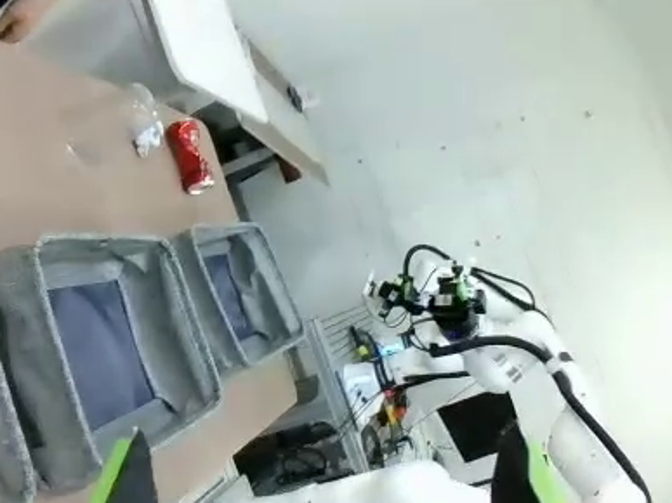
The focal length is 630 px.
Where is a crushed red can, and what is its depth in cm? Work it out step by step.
Position in the image: (184, 134)
Edges: (181, 120), (199, 193)
Apparent span = sqrt((199 - 181)^2 + (193 - 120)^2) = 75 px
Physical span ≈ 13.0 cm
Distance = focal length * physical span / apparent span = 630 * 13.0 / 75 = 109.2 cm
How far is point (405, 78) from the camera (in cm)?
353.7
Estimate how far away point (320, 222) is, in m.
3.72
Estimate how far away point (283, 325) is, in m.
1.11
